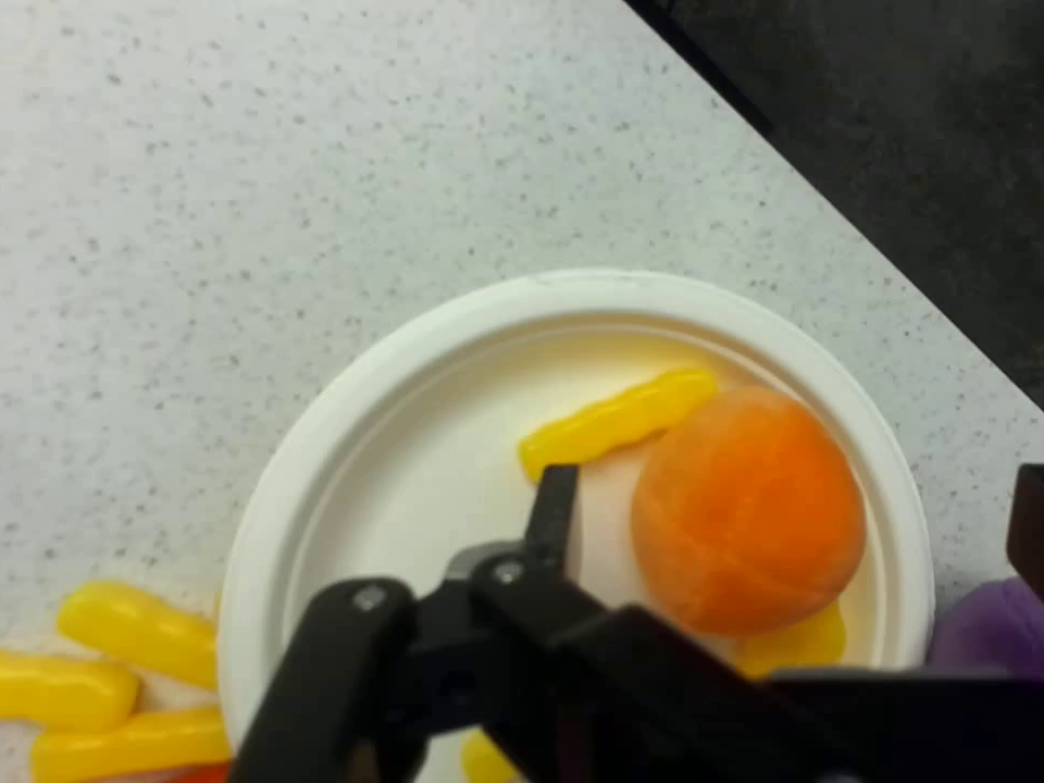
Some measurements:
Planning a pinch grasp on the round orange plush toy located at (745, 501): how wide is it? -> 51 millimetres
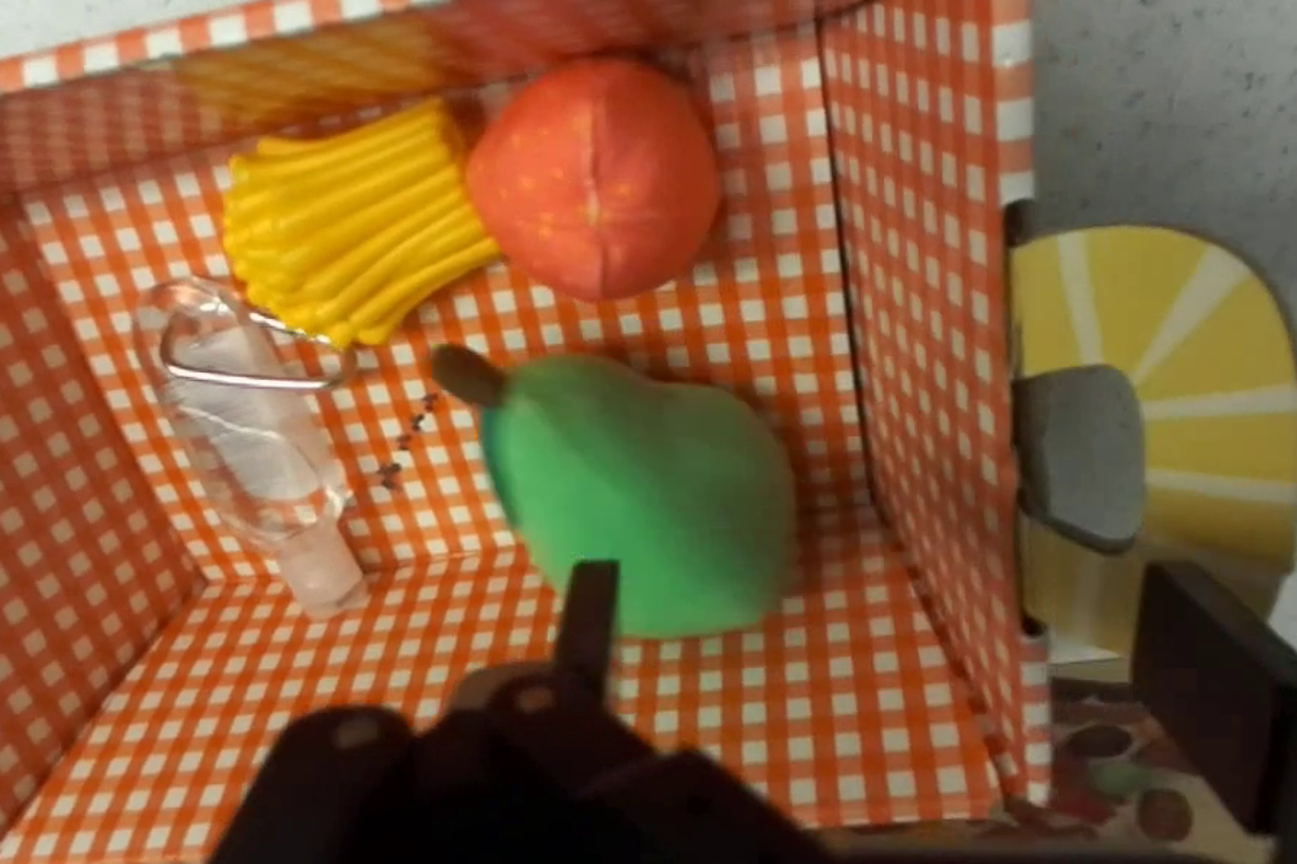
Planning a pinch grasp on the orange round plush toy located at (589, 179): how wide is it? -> 50 millimetres
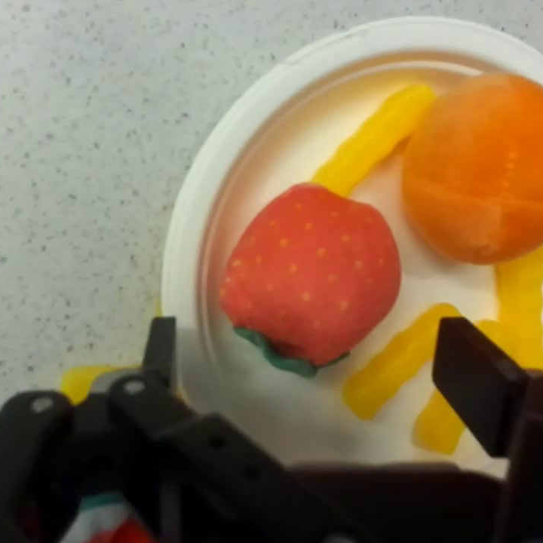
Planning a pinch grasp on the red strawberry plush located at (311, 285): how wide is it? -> 53 millimetres
